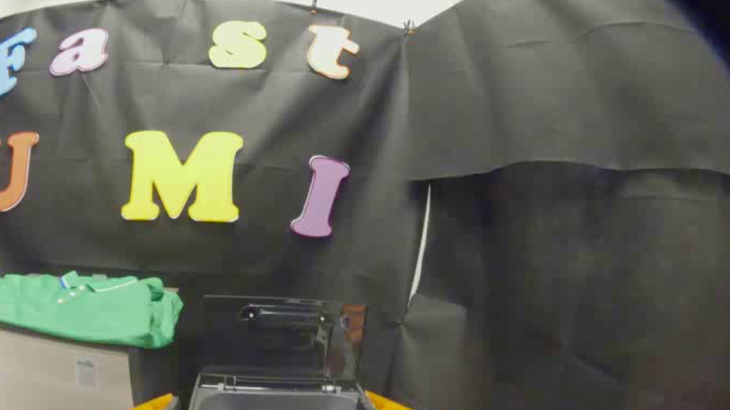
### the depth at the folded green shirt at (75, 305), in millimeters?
about 378 millimeters

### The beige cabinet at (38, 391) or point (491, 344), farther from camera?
point (491, 344)

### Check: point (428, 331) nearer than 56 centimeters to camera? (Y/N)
N

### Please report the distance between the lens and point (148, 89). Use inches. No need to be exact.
about 35 inches

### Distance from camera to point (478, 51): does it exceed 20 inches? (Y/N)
Y

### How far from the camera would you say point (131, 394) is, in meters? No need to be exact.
about 0.33 meters

